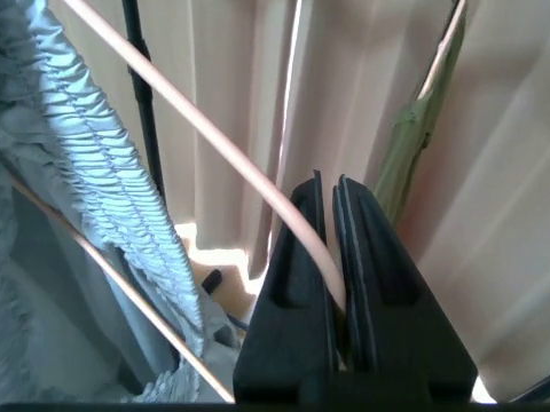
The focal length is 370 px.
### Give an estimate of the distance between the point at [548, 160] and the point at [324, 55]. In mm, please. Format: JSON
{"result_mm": 436}

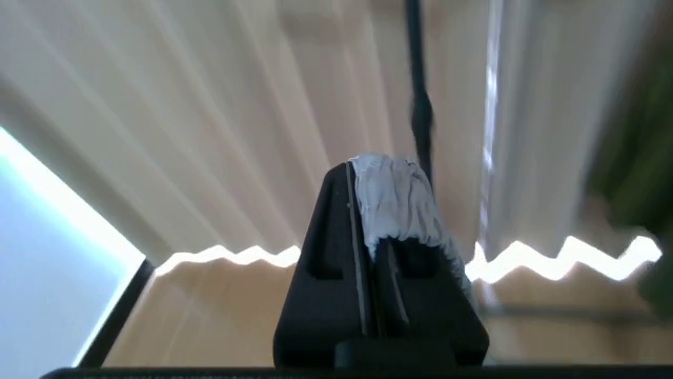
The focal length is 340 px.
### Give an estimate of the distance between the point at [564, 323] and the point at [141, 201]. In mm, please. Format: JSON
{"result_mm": 1444}

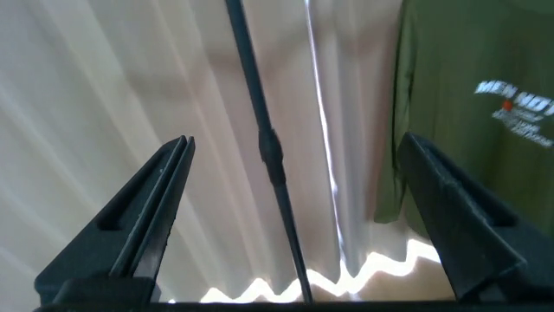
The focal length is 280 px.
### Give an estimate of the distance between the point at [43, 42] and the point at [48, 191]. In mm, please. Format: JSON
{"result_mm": 376}

